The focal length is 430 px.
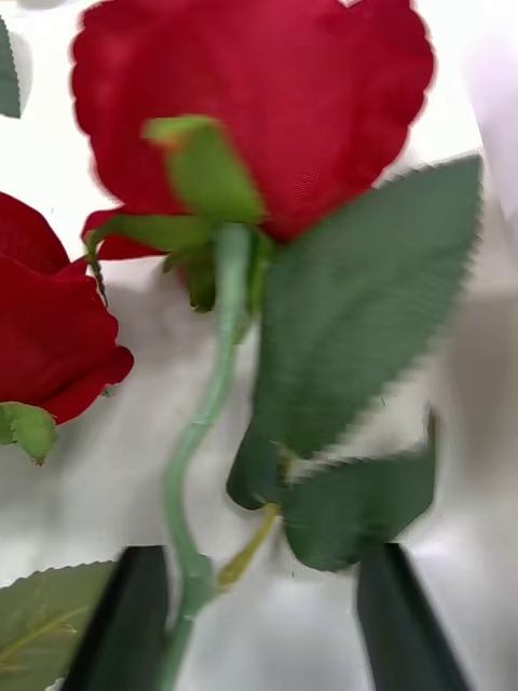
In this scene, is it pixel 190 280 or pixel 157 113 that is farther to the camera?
pixel 190 280

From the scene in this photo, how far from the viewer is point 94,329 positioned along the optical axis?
108 mm

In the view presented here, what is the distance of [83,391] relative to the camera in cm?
11.2

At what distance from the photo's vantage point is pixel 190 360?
5.24 inches

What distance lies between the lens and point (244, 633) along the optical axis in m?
0.110

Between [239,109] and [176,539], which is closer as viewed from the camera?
[239,109]

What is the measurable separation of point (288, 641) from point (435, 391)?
7.6 cm

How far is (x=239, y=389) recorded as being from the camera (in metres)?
0.128

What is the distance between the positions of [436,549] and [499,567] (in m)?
0.015

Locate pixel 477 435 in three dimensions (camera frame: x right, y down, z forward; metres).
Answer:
(0.060, 0.024, 0.113)

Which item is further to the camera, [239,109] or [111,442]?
[111,442]

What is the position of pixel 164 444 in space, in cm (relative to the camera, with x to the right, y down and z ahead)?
(-2.7, 2.9, 12.7)

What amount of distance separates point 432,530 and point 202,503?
0.062 meters

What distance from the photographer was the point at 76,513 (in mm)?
126

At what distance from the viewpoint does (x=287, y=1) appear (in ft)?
0.289

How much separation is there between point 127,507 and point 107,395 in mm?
35

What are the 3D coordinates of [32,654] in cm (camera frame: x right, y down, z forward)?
(-4.9, 6.8, 9.3)

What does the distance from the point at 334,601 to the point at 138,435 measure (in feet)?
0.233

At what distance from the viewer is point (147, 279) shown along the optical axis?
14.4 cm

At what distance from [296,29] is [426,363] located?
8.9 centimetres

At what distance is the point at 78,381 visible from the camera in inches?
4.48
